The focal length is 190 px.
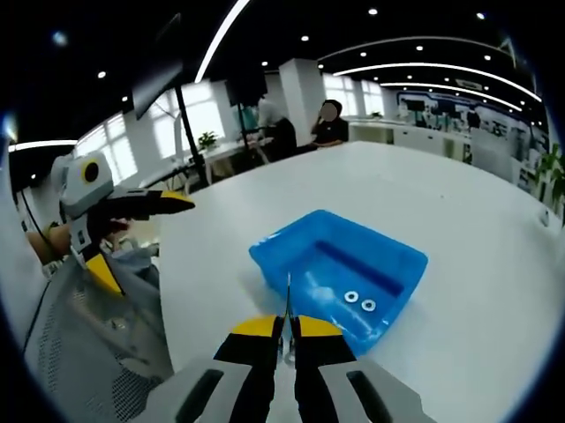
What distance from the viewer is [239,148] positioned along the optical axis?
1936mm

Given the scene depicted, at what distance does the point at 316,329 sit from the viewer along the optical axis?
0.280 feet

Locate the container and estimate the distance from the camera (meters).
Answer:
(388, 256), 0.188 meters

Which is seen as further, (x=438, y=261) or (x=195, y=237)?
(x=195, y=237)

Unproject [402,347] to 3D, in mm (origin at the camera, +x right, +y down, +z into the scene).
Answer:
(113, 117, 126)

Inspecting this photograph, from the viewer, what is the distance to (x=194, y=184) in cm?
209.4

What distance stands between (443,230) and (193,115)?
4.44m

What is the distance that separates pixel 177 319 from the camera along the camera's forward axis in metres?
0.20

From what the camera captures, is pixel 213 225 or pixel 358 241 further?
pixel 213 225

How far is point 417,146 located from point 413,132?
199 mm

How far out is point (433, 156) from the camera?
0.65 metres

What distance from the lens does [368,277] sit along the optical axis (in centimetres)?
20.8

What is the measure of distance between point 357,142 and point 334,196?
847mm

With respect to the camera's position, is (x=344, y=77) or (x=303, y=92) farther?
(x=344, y=77)

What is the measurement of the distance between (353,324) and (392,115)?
7032mm

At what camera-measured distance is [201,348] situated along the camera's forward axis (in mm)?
162

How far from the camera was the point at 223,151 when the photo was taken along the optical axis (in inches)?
77.73

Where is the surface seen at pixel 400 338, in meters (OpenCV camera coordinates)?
(0.114, 0.111, 0.135)
